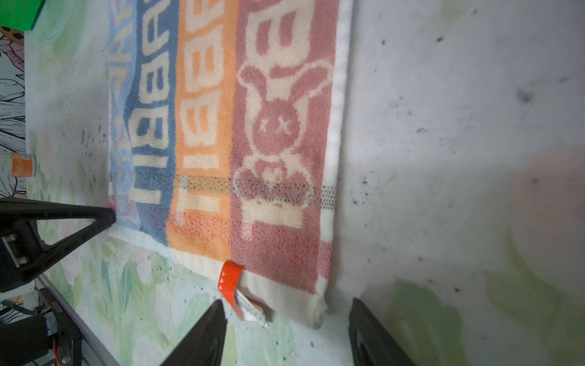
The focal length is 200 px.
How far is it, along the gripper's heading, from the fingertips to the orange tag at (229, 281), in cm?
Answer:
about 3.0 centimetres
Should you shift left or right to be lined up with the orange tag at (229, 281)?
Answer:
left
